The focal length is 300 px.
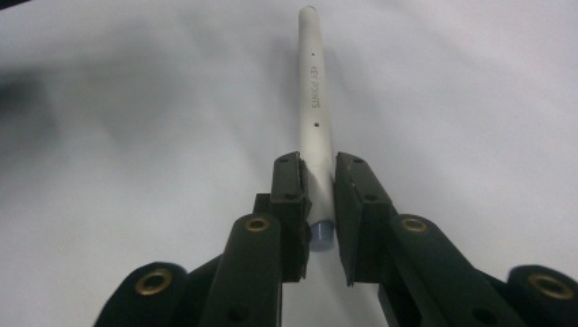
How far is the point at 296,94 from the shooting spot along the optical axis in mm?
181

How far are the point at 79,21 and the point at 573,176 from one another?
12.90 inches

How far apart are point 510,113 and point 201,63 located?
19.4 centimetres

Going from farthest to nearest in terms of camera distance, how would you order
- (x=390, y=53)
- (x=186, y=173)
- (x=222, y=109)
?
(x=390, y=53) > (x=222, y=109) > (x=186, y=173)

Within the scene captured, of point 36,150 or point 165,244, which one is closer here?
point 165,244

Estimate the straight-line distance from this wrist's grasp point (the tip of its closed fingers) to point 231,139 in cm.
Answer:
7.0

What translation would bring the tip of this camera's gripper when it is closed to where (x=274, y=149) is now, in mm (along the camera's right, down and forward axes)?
(-16, -14, 50)

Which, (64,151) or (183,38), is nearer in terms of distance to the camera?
(64,151)

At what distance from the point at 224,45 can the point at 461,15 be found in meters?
0.177

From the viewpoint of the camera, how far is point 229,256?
0.059 m

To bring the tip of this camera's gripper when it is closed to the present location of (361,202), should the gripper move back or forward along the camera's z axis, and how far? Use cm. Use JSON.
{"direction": "back", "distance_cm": 4.0}

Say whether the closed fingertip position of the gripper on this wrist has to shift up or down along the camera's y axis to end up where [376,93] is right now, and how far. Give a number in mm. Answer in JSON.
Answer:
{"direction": "up", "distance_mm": 50}

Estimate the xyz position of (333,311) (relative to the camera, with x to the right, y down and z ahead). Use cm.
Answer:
(1.9, 6.2, 12.4)

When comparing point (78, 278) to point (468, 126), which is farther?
point (468, 126)

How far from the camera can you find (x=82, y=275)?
13.1cm

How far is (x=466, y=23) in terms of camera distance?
215 millimetres

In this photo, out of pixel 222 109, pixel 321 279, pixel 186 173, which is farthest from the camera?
pixel 222 109

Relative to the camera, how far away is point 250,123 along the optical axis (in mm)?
171

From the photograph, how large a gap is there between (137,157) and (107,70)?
0.246ft

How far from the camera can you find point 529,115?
174mm

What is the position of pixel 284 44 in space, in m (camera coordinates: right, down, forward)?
(-0.003, -0.082, 0.203)

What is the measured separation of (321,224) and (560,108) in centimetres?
18.5

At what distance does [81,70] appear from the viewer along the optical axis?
7.56 inches

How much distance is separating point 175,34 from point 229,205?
0.451ft

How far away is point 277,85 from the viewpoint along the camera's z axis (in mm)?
186

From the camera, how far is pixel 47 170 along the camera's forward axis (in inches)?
6.16

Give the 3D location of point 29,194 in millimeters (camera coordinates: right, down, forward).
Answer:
(-132, 16, 150)
